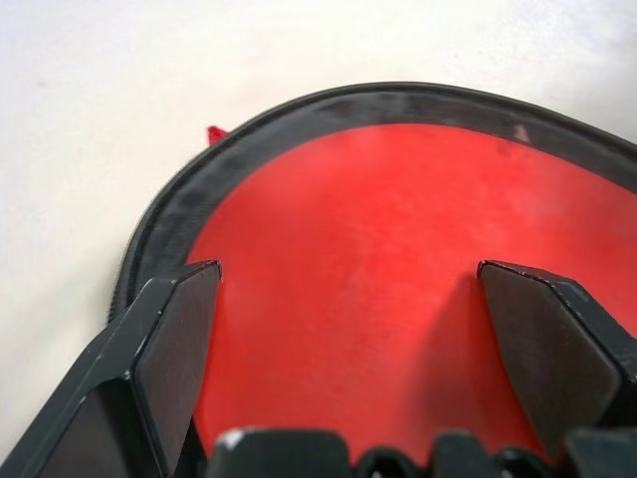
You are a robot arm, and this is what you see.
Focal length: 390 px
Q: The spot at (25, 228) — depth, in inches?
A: 5.1
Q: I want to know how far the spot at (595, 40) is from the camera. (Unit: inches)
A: 8.1
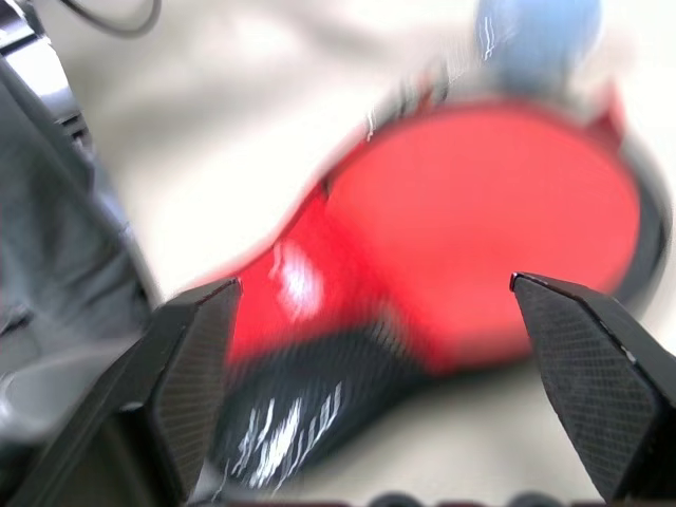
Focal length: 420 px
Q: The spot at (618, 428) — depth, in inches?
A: 2.6
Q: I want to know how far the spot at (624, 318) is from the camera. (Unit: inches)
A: 2.9
